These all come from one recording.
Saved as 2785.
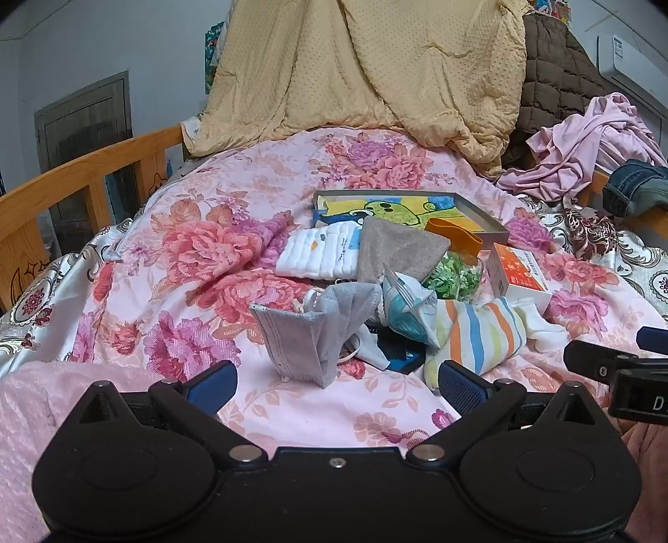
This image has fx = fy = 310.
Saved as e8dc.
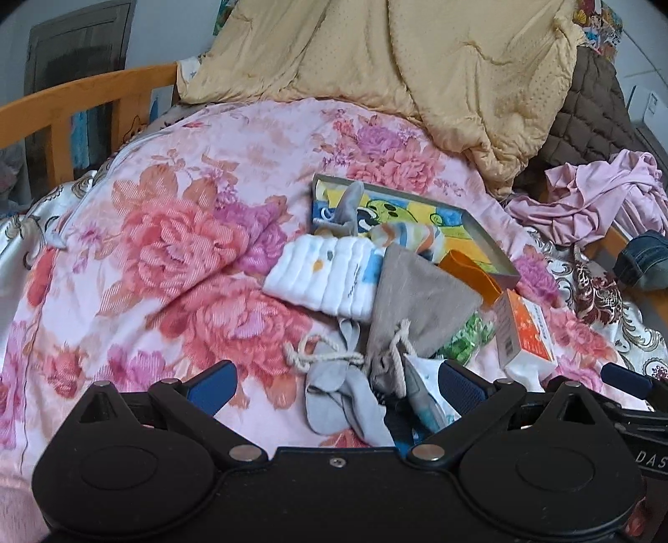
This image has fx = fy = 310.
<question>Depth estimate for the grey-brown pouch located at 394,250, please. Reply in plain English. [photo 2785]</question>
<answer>It's 0.375 m away.</answer>
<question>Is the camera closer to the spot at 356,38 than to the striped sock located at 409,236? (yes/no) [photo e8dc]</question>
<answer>No</answer>
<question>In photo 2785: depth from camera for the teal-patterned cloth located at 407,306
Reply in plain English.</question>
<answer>It's 0.283 m away.</answer>
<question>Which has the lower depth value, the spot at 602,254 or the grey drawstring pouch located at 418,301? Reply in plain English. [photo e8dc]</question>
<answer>The nearer one is the grey drawstring pouch located at 418,301.</answer>
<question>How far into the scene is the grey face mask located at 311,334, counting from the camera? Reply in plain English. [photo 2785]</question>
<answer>Somewhere near 0.205 m.</answer>
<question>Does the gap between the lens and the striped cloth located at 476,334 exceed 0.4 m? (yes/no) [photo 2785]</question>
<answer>No</answer>
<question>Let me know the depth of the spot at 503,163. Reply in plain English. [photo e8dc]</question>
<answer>0.763 m or so.</answer>
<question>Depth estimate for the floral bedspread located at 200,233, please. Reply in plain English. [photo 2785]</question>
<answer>The depth is 0.413 m.</answer>
